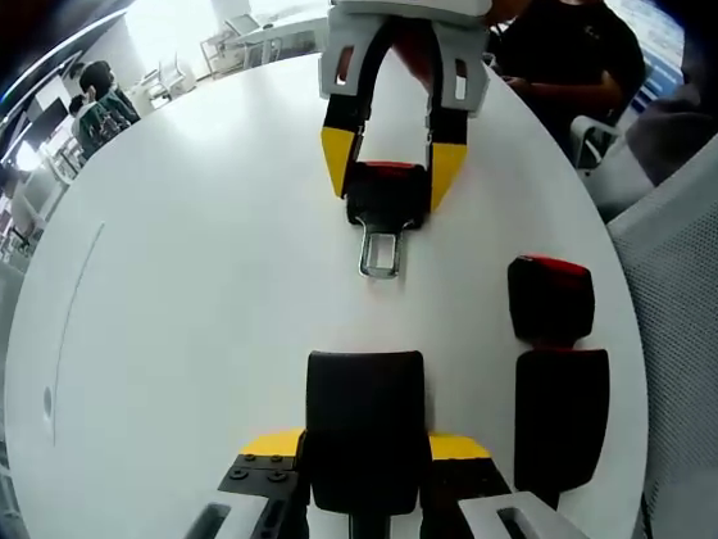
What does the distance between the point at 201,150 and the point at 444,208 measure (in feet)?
0.90

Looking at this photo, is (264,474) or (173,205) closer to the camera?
(264,474)

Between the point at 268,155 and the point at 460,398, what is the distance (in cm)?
24.5

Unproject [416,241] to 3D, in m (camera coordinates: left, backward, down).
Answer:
(-0.035, -0.167, -0.018)

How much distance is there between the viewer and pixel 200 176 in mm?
231

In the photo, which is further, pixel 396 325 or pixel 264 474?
pixel 396 325

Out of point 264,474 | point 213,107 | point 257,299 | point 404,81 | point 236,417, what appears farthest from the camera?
point 213,107

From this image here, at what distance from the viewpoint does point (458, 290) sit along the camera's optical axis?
0.15 metres

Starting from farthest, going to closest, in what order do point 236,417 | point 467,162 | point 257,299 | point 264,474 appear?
1. point 467,162
2. point 257,299
3. point 236,417
4. point 264,474

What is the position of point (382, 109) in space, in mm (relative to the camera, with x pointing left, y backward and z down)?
(-24, -254, -172)

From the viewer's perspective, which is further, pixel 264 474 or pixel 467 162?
pixel 467 162

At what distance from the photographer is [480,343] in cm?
13.3

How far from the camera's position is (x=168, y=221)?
0.21 meters

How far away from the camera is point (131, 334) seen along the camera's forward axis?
15.4 centimetres

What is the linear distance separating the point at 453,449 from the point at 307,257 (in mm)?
134

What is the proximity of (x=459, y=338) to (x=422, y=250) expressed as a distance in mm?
57

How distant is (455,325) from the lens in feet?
0.46

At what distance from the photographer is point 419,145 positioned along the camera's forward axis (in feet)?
0.71

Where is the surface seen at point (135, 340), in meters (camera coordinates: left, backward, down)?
(0.173, -0.151, 0.048)

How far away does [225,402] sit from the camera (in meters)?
0.13

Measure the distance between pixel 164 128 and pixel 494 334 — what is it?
550 millimetres

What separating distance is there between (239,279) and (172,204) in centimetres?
13.8

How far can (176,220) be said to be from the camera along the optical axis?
0.671ft
